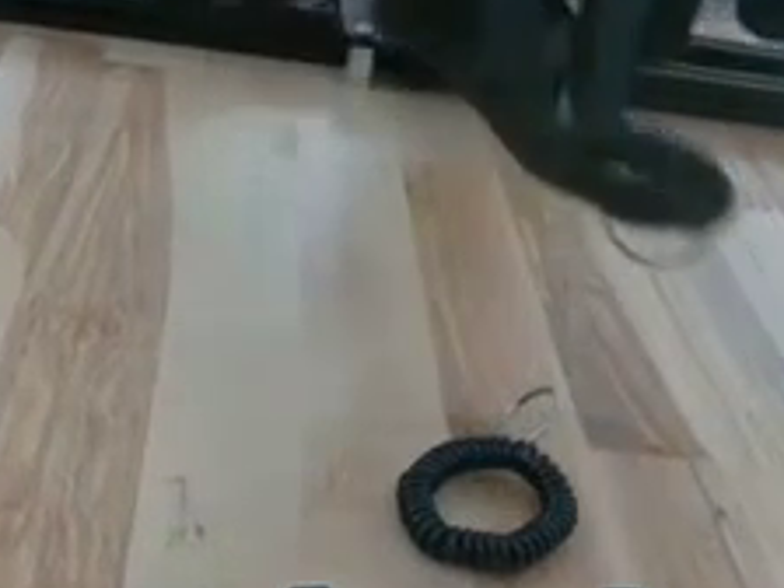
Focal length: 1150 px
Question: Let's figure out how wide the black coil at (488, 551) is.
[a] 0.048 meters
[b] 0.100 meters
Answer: a

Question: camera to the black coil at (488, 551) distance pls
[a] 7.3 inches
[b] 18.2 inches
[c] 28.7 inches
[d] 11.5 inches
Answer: d

